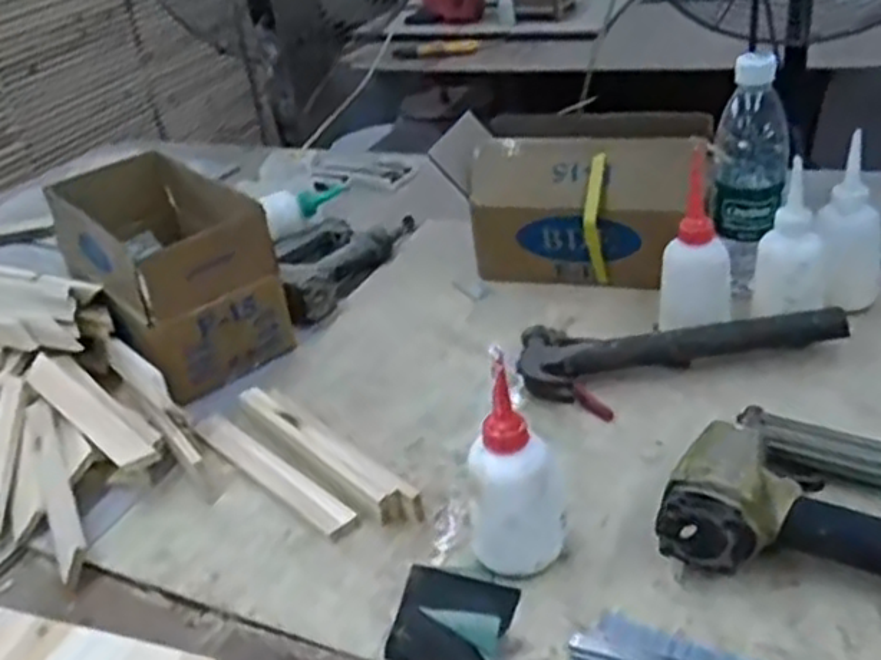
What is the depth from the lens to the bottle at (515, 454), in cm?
57.8
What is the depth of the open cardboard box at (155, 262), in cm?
90.0
